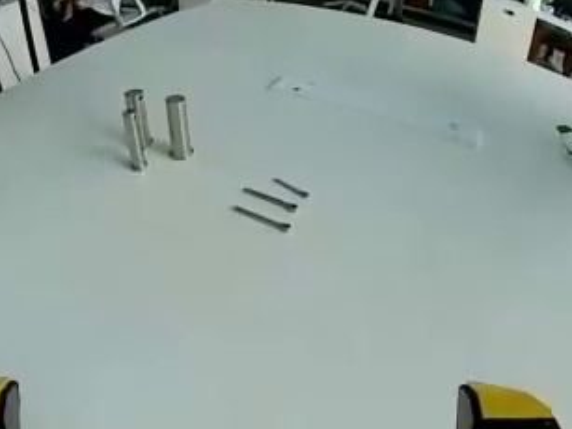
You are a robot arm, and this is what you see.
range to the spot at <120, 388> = 20.8 centimeters.
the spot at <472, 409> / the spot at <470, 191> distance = 36.0 centimeters.
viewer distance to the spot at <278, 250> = 30.7 centimeters.
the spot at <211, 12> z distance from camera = 94.2 centimeters.
